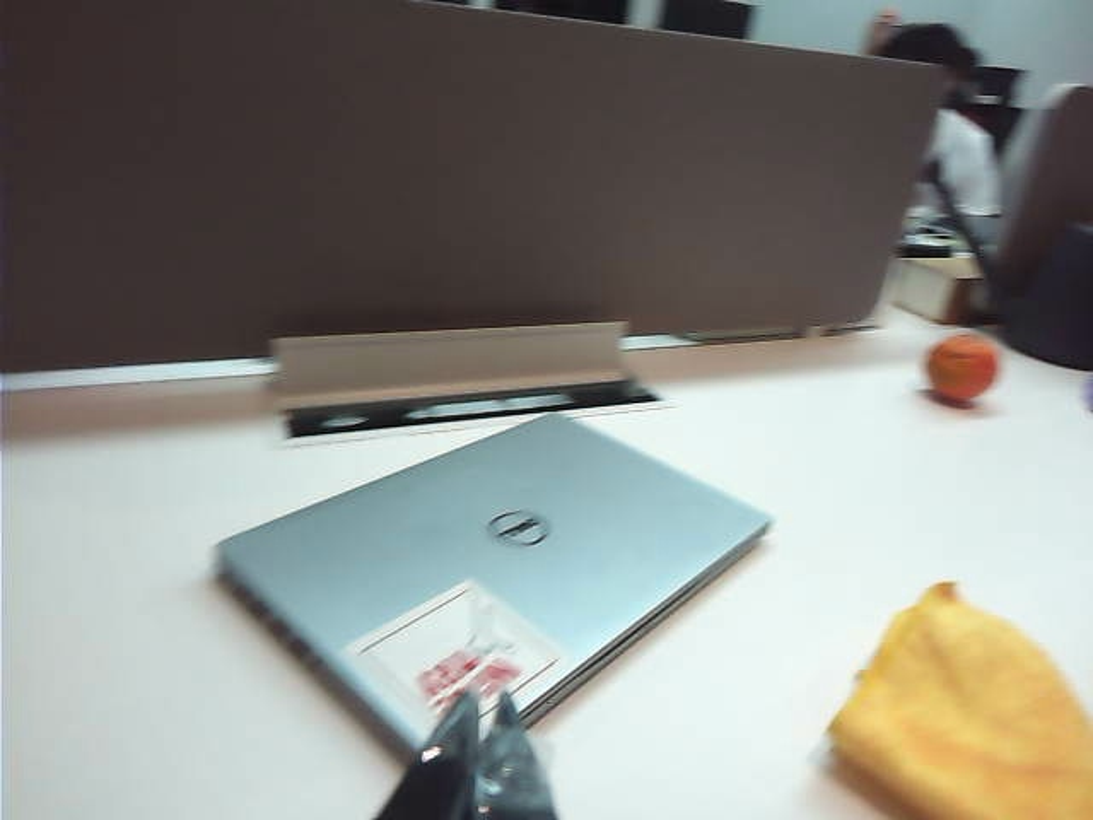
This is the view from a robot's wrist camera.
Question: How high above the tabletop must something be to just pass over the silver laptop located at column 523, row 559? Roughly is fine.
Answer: It reaches 22 mm.

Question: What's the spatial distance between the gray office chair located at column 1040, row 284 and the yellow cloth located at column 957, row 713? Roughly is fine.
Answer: 846 mm or so.

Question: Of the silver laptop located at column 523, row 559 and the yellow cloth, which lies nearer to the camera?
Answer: The yellow cloth is closest.

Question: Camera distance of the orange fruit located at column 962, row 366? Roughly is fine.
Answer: The camera is 853 mm from the orange fruit located at column 962, row 366.

